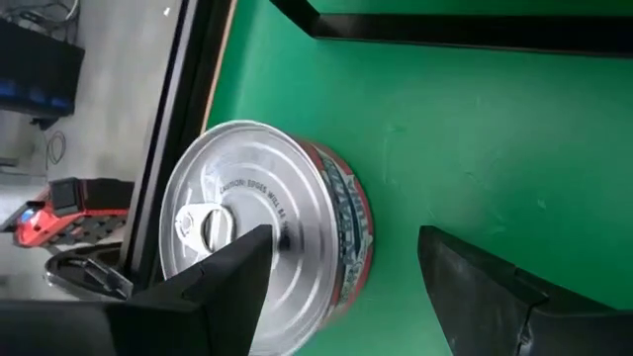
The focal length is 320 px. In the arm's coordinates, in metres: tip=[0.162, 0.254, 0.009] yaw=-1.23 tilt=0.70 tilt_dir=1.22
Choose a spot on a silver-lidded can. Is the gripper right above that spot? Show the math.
Silver-lidded can: at (244, 174)
Where the gripper would land: (349, 236)
Offset right in the image ≈ -0.035 m
Offset up in the image ≈ 0.022 m
Image right, in the arm's axes = (cos(yaw), sin(yaw)) = (cos(-1.23), sin(-1.23)) = (0.334, -0.942)
Image up, in the arm's axes = (-sin(yaw), cos(yaw)) = (0.942, 0.334)
Move = offset right × image right + offset up × image up = -0.035 × (0.334, -0.942) + 0.022 × (0.942, 0.334) = (0.009, 0.040) m
Goal = tip + move = (0.162, 0.254) + (0.009, 0.040) = (0.171, 0.294) m
Length of the move = √(0.009² + 0.040²) = 0.041 m
Lined up (within 0.02 m)? 0.041 ≥ 0.02, so no
